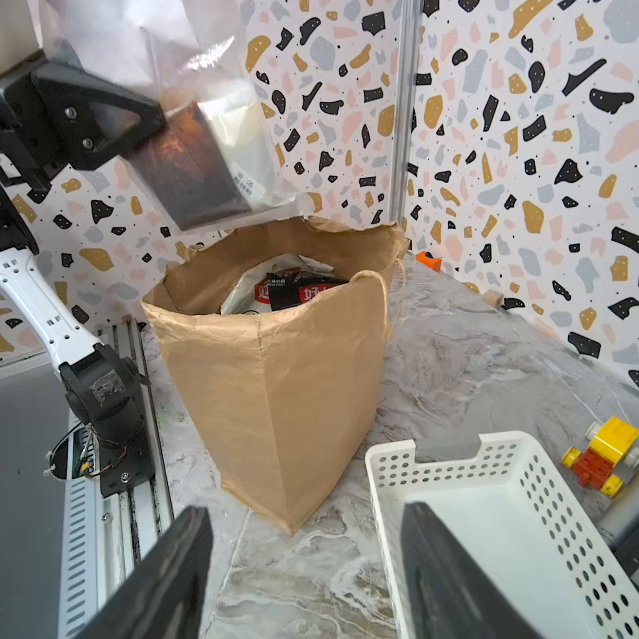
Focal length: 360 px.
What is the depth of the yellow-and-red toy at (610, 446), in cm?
44.1
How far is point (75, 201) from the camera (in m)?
0.668
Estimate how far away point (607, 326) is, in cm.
62.2
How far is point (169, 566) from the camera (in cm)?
7.1
